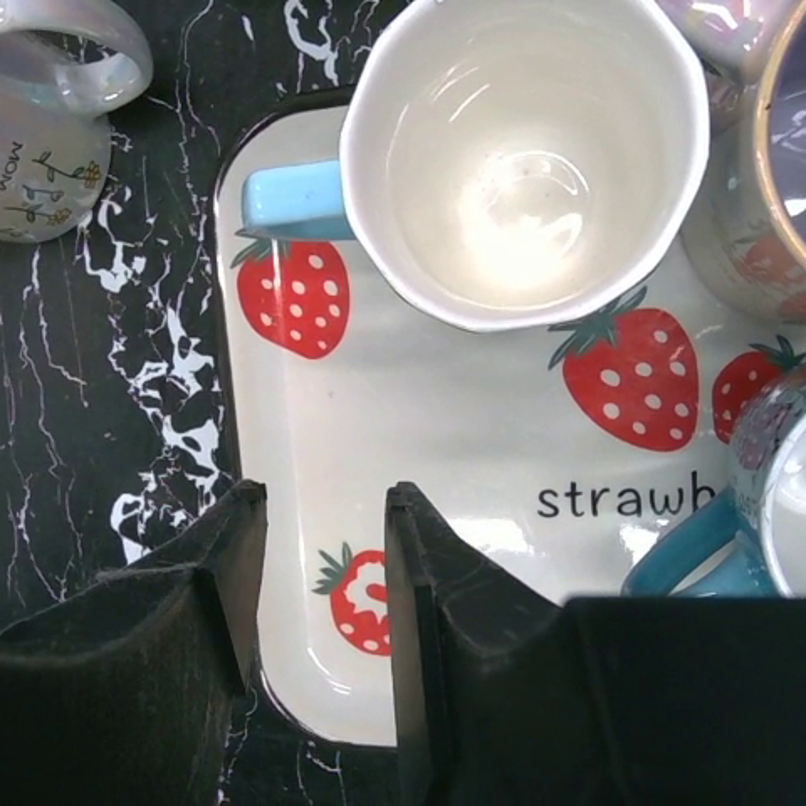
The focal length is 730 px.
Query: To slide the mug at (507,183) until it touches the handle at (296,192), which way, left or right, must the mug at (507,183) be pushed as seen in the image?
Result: left
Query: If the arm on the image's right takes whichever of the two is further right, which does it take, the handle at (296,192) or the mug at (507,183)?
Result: the mug
